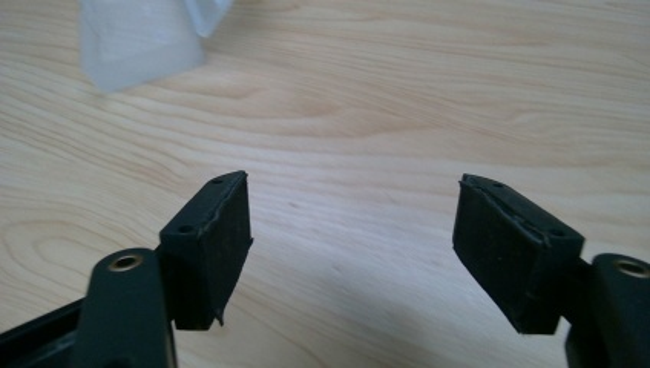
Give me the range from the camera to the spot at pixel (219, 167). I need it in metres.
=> Looks like 0.175 metres.
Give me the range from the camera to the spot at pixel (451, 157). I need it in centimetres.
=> It's roughly 17.2 centimetres from the lens.
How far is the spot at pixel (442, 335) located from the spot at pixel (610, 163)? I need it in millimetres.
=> Around 126 millimetres, point to point.
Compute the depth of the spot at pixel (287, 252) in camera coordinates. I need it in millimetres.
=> About 148 millimetres from the camera.
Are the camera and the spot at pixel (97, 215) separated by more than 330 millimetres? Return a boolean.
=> false
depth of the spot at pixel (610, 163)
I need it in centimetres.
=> The depth is 16.5 centimetres.
